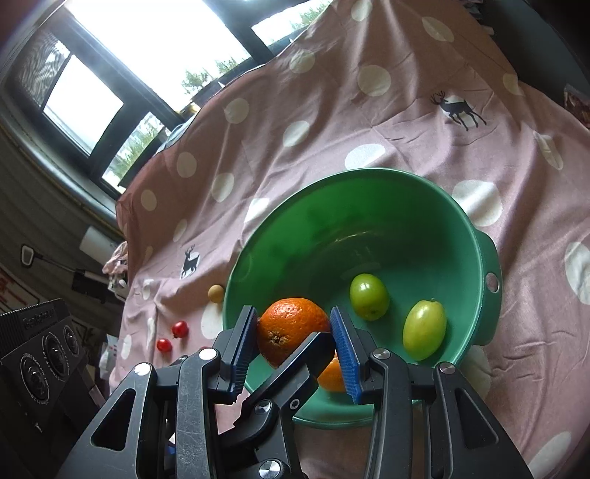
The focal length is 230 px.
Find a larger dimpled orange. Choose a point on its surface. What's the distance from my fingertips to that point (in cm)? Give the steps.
Where the fingertips would meet: pixel (296, 315), depth ~ 12.9 cm
Larger dimpled orange: pixel (284, 324), depth ~ 10.7 cm
Ahead = object depth - fingertip depth = 10.7 - 12.9 = -2.2 cm
Right of the fingertips ~ -0.6 cm
Down from the fingertips ~ -0.1 cm
Straight-line distance = sqrt(ahead**2 + right**2 + down**2) = sqrt((-2.2)**2 + (-0.6)**2 + (-0.1)**2) = 2.3 cm
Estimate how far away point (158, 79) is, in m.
0.772
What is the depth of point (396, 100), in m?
0.304
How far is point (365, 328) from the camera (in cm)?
18.8
